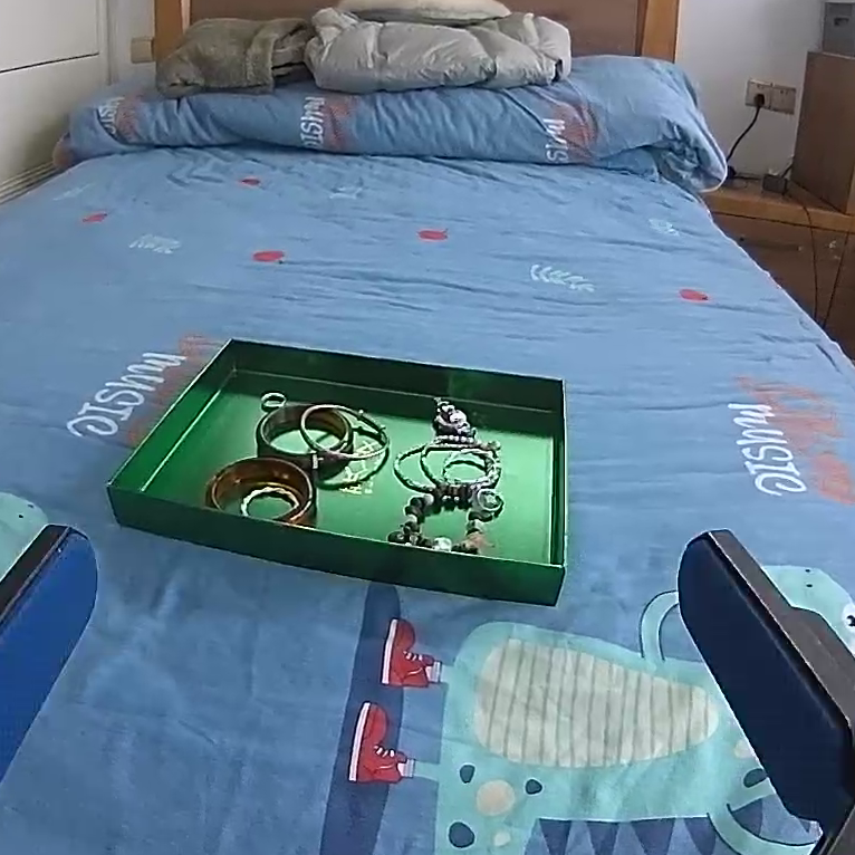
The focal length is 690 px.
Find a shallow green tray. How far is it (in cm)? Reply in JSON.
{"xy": [194, 440], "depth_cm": 53.0}
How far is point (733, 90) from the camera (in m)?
1.831
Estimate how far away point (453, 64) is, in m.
1.451
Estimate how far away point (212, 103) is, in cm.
153.0
